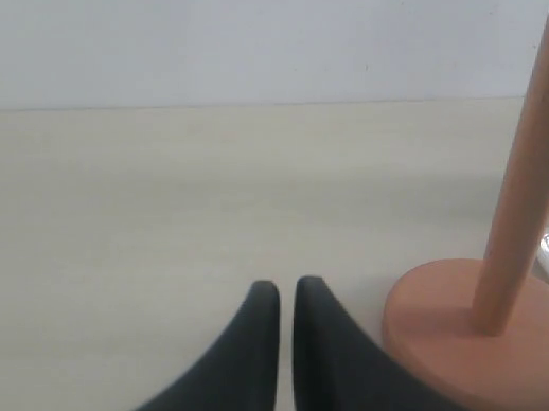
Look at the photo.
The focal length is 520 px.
distance from camera to point (230, 141)? Use cm. Reply in plain English.
Maybe 58.9 centimetres.
Give me the range from the camera to point (336, 407). Use cm. Reply in plain English.
Estimated at 6.6 centimetres.
How far is the holder at pixel (527, 362) from where the picture was taken? Use cm. Reply in plain English.
Looks like 30.5 centimetres.
How far does the holder at pixel (527, 362) sit from point (230, 141)? Use cm. Reply in plain English.
Somewhere around 38.3 centimetres.
Depth to point (506, 360), please. Use cm. Reply in plain English.
Somewhere near 30.7 centimetres.
Check which of point (102, 394) and point (30, 43) is farther from the camera. Reply in plain English.
Looks like point (30, 43).
Which is the far one, point (468, 354) or point (238, 11)? Reply in plain English.
Point (238, 11) is the more distant one.
Estimate the true distance between point (468, 354) and point (102, 394). Use cm. Reply in plain English.
I get 22.0 centimetres.
